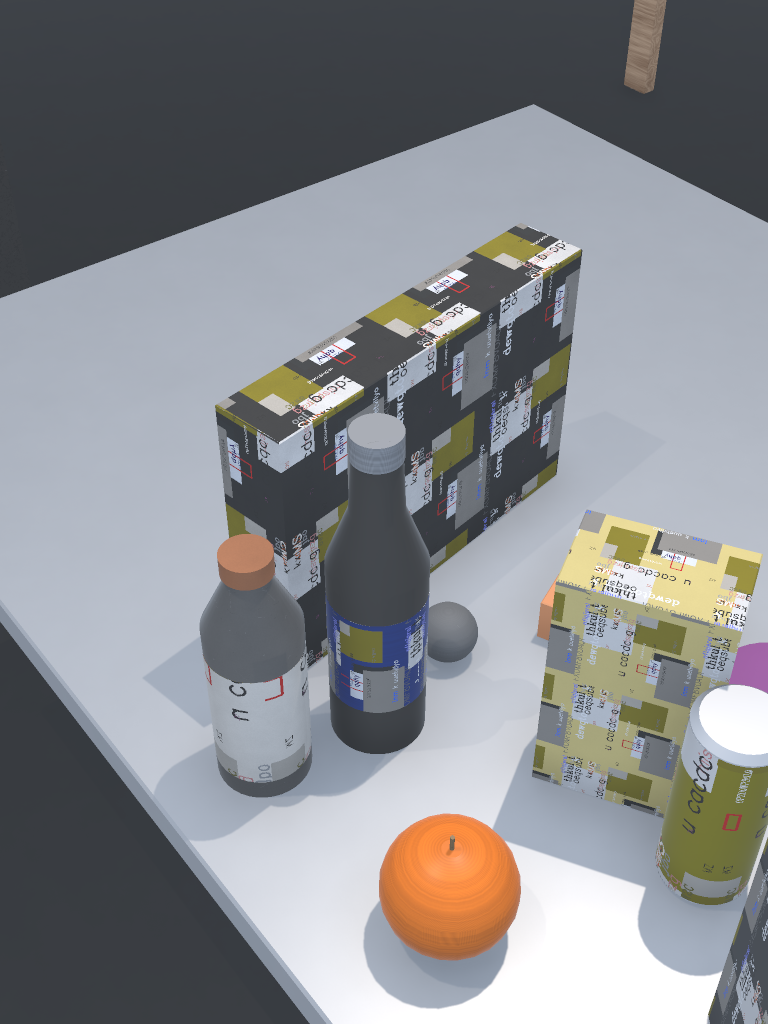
The box seen at (635,655): how wide, in centimetres? 9.1 cm
teleop here, will the bottle seen at (377,598) fit between the pads at 10 cm open? Yes or no? yes
Given the ball seen at (450,632) and the bottle seen at (377,598), return the one farther from the camera. the ball
